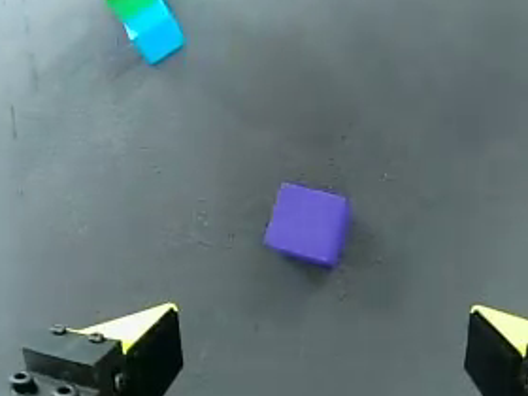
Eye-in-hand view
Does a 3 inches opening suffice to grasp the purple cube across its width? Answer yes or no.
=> Yes
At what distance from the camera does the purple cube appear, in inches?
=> Somewhere near 6.8 inches.
